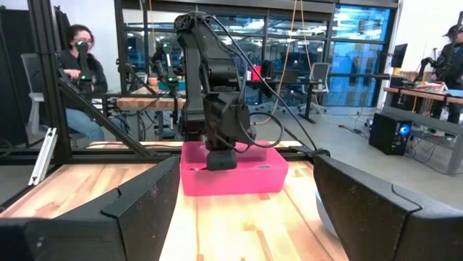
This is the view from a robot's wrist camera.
1. How far off is the pink bin at pixel x=257, y=177 from the hand's fingertips (cm)?
44.6 cm
